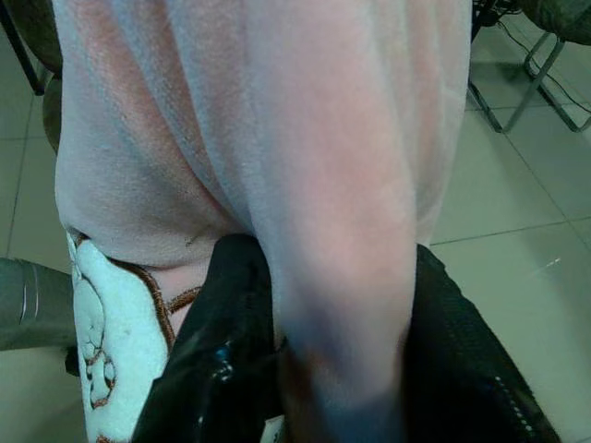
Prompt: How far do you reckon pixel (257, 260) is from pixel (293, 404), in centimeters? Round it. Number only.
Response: 3

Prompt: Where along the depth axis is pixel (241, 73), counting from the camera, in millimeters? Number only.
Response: 57

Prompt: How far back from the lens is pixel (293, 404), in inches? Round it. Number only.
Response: 3

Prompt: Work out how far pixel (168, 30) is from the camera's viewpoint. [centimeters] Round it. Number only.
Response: 6

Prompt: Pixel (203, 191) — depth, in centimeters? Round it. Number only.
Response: 8

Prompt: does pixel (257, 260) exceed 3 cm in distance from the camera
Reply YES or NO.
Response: YES

